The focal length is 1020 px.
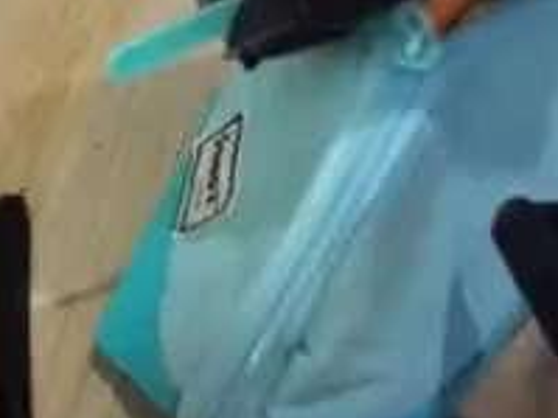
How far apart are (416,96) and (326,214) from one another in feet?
0.092

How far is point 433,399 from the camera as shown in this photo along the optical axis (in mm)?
243

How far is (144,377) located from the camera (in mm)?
240

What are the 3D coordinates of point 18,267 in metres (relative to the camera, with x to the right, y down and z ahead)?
(-0.039, 0.009, 0.151)

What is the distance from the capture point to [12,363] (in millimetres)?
128

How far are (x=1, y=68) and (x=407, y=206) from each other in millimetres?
168

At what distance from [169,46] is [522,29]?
7.3cm

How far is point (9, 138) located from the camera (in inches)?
12.04

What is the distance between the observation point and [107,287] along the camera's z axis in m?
0.276

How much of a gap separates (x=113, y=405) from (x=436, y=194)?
0.094m

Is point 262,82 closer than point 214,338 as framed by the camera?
No

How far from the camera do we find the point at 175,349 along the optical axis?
0.227 metres

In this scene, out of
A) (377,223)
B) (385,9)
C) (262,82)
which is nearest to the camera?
(385,9)

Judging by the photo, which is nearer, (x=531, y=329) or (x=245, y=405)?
(x=245, y=405)

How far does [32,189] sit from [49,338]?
5.2cm

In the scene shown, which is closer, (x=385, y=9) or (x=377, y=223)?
(x=385, y=9)

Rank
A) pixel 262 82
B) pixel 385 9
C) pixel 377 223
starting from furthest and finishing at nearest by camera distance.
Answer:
1. pixel 262 82
2. pixel 377 223
3. pixel 385 9

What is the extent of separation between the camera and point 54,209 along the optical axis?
290 mm

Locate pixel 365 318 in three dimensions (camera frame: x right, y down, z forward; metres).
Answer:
(0.016, 0.022, 0.216)

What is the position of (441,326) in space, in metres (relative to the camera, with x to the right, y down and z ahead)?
(0.034, 0.025, 0.238)

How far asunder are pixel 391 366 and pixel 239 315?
0.036 m

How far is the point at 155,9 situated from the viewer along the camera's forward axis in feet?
1.182

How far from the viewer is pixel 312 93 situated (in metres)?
0.217
